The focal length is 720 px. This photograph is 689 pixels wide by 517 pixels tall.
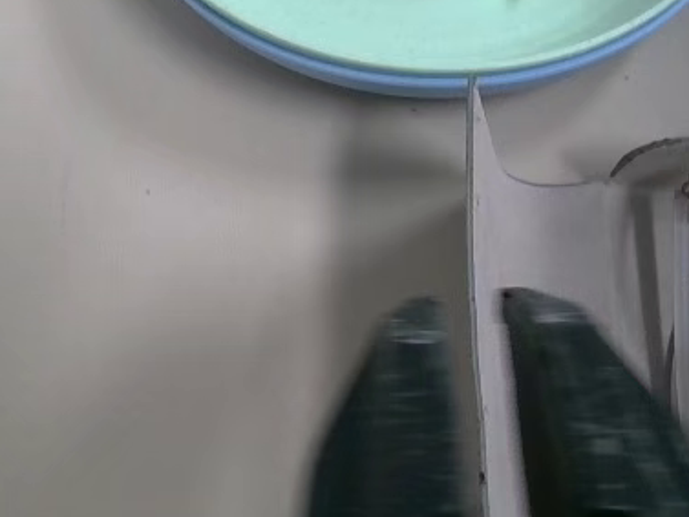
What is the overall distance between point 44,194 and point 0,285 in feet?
0.087

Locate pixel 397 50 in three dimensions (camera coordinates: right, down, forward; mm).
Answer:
(15, -59, 200)

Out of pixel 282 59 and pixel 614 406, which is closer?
pixel 614 406

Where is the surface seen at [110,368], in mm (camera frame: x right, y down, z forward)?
(-57, 27, 182)

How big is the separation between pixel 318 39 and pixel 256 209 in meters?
0.051

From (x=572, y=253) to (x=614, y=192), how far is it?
21mm

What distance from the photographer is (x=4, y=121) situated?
0.671ft

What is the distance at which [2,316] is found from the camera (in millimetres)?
187

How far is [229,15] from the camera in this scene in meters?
0.189

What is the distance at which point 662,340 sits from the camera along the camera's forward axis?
174mm

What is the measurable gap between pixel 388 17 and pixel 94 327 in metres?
0.117

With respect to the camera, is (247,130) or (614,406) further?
(247,130)

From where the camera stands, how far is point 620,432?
0.224 ft

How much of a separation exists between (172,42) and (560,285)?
13.1cm

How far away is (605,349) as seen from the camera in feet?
0.262

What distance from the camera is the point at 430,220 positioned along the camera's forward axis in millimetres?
191

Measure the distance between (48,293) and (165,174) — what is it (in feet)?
0.140

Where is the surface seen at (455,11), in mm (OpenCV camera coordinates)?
(33, -72, 206)

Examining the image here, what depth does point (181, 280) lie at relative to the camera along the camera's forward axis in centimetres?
18.8

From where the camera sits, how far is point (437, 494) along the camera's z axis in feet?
0.211

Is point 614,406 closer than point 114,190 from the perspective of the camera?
Yes
